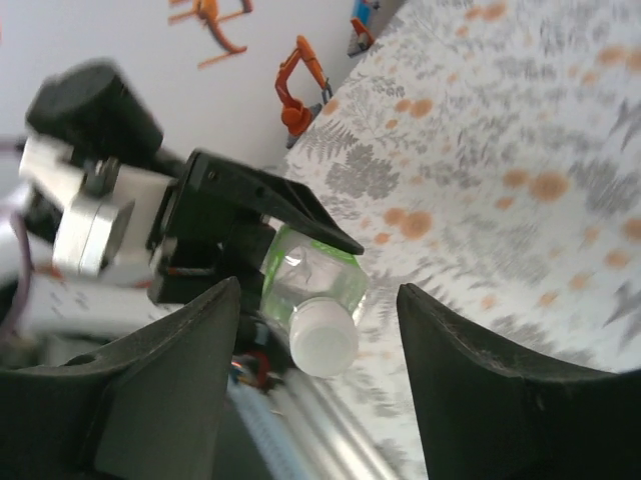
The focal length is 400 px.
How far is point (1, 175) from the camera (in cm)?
56.8
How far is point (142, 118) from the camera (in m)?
0.29
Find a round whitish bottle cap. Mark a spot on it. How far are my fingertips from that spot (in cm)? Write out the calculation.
Where the fingertips would meet: pixel (317, 289), depth ≈ 14.9 cm
Round whitish bottle cap: pixel (324, 334), depth ≈ 18.2 cm
Forward = object depth - fingertip depth = 18.2 - 14.9 = 3.3 cm
Right of the fingertips ≈ 0.2 cm
Down from the fingertips ≈ 2.5 cm
Straight-line distance = √(forward² + right² + down²) = √(3.3² + 0.2² + 2.5²) = 4.1 cm
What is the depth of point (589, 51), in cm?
52.5
